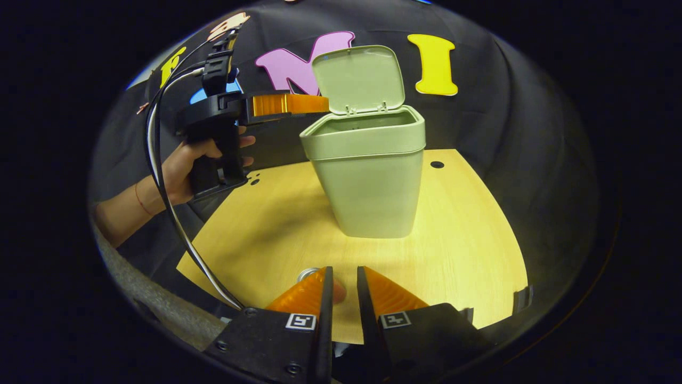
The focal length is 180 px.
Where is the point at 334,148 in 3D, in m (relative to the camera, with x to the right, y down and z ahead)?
(-0.010, -0.079, 0.236)

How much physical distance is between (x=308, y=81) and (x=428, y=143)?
51.6 centimetres

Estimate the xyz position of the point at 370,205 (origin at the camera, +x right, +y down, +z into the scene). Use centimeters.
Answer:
(5.1, 1.5, 29.7)

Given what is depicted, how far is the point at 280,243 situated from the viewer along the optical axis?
419mm

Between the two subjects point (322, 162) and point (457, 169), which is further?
point (457, 169)

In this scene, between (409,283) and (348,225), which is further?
(348,225)

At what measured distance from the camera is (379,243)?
35.3 cm

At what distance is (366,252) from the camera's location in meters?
0.343

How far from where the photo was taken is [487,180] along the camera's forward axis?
58.9 cm

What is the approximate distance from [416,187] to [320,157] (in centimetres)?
15.9

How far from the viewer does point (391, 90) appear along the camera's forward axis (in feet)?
0.965

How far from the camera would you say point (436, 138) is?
1.842 feet

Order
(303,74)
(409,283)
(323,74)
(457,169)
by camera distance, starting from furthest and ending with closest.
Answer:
1. (457,169)
2. (303,74)
3. (323,74)
4. (409,283)

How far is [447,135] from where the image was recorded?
0.533 metres

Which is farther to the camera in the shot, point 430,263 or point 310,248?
point 310,248

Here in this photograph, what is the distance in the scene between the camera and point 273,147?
71.8 centimetres

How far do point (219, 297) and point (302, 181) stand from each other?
55.3cm

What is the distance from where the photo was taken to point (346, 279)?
0.301 meters

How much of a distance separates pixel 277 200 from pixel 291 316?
0.568 metres

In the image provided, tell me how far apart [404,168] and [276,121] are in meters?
0.582

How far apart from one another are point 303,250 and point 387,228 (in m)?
0.202

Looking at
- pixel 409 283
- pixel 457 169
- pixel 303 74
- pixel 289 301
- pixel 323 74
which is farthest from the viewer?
pixel 457 169

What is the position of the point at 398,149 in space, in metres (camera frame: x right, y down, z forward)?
(0.075, -0.072, 0.208)
